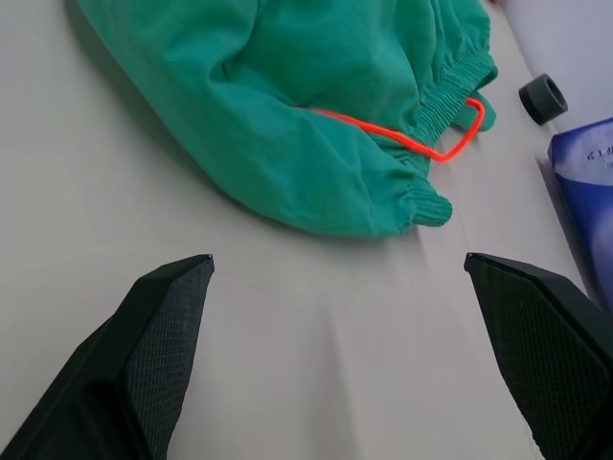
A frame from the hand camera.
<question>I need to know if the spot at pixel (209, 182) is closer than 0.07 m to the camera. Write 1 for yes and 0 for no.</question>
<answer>0</answer>
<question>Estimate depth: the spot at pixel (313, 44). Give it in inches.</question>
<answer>6.6 in.</answer>
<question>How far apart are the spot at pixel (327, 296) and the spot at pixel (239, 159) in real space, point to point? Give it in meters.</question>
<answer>0.075 m.</answer>
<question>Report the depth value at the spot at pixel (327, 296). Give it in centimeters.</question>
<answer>17.7 cm.</answer>
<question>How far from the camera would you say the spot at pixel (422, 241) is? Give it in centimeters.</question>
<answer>23.9 cm.</answer>
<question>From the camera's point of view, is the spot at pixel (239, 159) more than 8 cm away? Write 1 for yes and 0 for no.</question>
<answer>1</answer>
